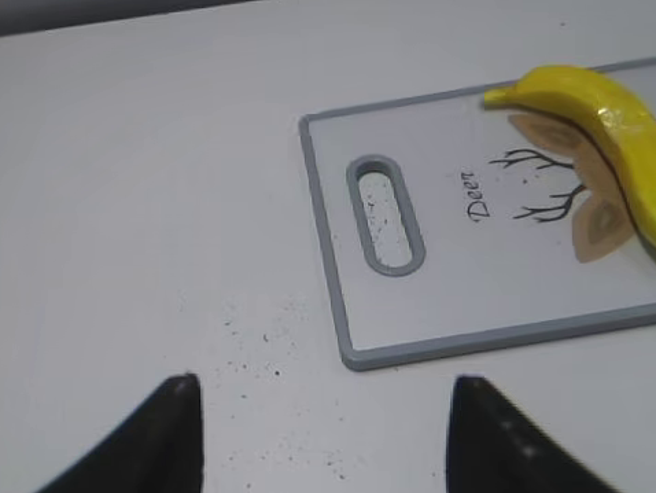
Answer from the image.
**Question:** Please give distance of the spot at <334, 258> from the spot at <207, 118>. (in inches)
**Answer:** Around 7.2 in.

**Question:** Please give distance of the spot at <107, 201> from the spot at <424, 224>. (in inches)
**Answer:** Around 9.3 in.

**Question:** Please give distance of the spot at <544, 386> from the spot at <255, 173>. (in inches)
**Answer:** Around 10.0 in.

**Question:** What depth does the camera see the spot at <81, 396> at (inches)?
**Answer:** Around 16.1 in.

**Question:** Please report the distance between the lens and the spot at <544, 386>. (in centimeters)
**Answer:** Around 39.0 cm.

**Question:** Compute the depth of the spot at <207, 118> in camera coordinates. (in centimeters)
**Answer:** Around 55.3 cm.

